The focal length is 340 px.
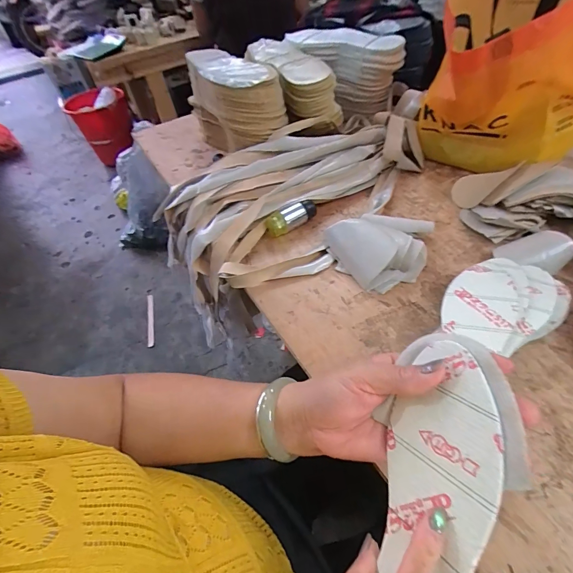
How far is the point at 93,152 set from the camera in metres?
2.342

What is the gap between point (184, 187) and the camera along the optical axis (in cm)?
59.1

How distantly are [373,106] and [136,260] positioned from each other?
4.225 ft

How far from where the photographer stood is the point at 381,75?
26.60 inches

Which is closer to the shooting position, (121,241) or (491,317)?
(491,317)

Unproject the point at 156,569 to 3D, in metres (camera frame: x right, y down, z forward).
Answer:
(-0.079, 0.173, 0.207)

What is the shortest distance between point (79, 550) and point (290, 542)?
256mm

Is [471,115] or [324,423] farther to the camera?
[471,115]

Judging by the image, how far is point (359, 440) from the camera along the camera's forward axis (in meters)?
0.249

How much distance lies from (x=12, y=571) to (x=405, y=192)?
605 millimetres

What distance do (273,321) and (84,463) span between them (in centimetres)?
24.6

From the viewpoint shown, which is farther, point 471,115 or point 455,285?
point 471,115

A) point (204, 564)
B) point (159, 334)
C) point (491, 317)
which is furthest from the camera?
point (159, 334)

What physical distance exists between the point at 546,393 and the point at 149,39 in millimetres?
1787

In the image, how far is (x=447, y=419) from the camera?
8.41 inches

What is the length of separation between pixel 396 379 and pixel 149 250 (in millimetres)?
1590

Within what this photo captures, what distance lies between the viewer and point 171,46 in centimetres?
143.1

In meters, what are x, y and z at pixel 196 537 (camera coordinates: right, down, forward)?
(-0.071, 0.198, 0.267)

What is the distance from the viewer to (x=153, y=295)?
1.469m

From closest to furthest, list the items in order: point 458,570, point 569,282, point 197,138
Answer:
1. point 458,570
2. point 569,282
3. point 197,138

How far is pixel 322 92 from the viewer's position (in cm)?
60.0

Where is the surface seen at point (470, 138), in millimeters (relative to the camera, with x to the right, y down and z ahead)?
(305, -243, 563)

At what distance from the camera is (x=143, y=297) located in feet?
4.830
